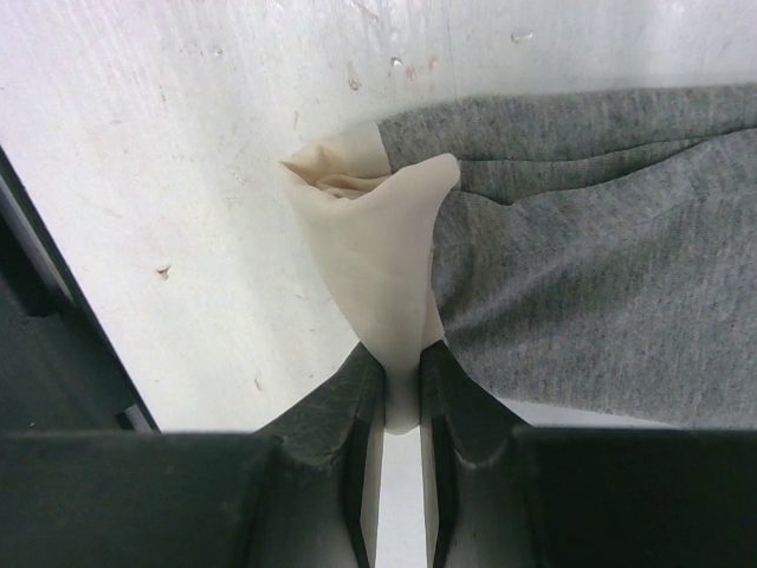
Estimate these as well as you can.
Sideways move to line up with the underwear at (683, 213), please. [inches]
It's 2.5 inches right.
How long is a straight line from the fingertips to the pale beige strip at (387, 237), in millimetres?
approx 56 millimetres
